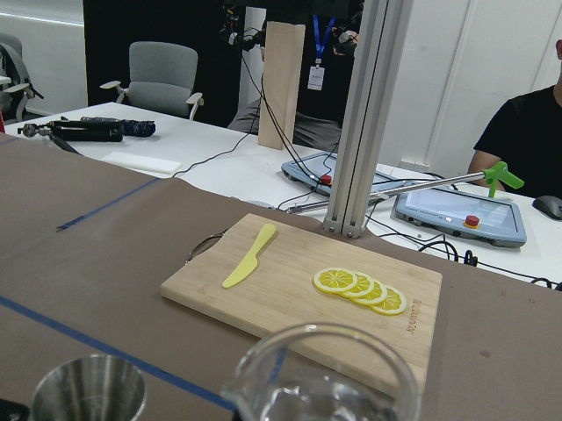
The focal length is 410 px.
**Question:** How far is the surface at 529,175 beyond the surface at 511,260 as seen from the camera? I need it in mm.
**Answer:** That's about 575 millimetres.

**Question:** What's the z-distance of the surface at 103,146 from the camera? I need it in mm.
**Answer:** I'd estimate 1233 millimetres.

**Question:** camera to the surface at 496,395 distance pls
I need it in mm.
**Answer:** Estimated at 441 millimetres.

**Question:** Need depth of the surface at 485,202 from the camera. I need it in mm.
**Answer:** It's roughly 1082 millimetres from the lens.

